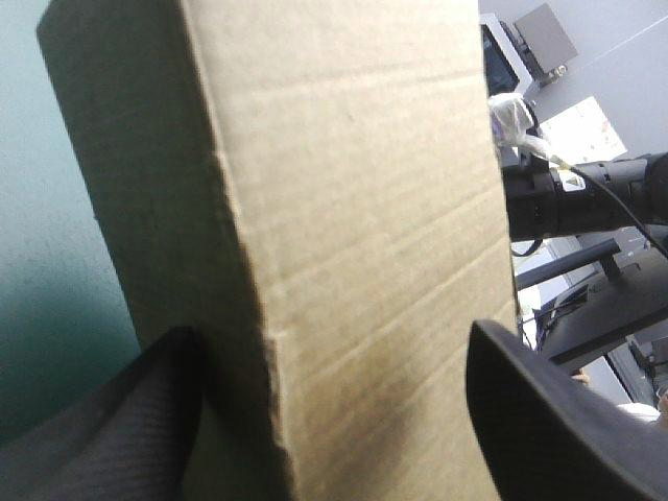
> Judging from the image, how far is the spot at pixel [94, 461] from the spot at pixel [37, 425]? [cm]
30.4 cm
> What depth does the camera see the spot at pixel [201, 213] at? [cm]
9.8 cm
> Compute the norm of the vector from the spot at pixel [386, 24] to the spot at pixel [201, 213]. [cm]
6.4 cm
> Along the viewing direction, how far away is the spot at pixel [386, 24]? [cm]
12.3 cm
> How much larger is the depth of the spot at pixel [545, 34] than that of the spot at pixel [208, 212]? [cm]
220.9 cm
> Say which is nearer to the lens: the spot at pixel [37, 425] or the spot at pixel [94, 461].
the spot at pixel [94, 461]
